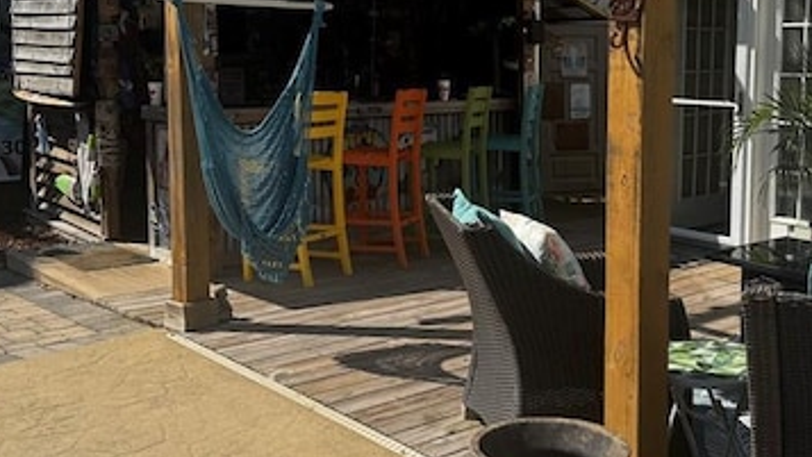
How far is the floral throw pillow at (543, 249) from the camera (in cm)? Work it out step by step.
Opposite edges: (513, 211), (586, 289)
Physical span ~ 34.7 cm
Span in the image = sqrt((586 - 513)**2 + (289 - 211)**2) = 107 px
Focal length ~ 950 px
Distance from the camera = focal length * physical span / span in the image = 950 * 34.7 / 107 = 308.1 cm
